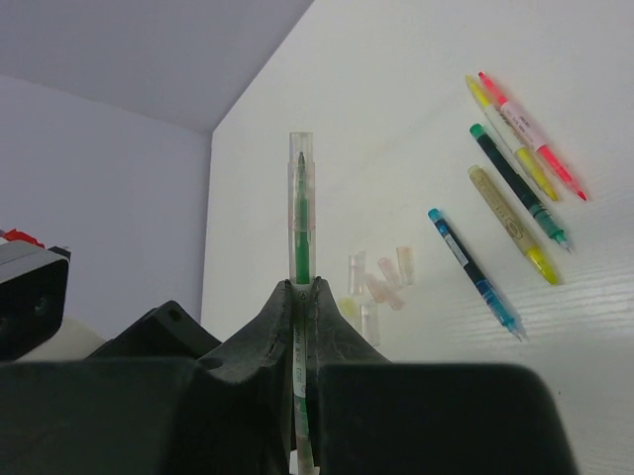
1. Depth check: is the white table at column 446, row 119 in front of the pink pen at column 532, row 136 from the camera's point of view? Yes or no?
No.
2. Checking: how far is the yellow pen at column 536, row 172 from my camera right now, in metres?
0.254
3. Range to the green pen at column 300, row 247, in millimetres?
138
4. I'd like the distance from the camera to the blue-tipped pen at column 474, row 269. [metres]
0.280
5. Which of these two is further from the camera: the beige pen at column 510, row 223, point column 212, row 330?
point column 212, row 330
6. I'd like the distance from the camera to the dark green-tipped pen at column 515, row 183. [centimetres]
26.4
